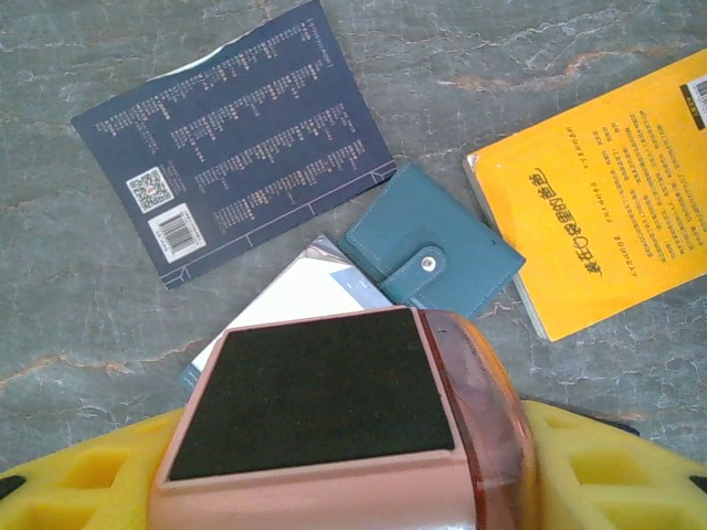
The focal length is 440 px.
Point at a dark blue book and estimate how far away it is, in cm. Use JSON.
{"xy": [239, 139], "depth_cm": 30.0}
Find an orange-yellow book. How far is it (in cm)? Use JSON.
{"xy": [619, 189], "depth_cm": 29.9}
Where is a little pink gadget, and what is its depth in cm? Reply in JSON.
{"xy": [331, 410], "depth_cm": 7.2}
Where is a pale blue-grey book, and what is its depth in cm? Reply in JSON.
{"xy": [299, 299], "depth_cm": 29.6}
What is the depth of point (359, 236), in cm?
30.1
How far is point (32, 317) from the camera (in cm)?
31.4
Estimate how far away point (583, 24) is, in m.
0.311
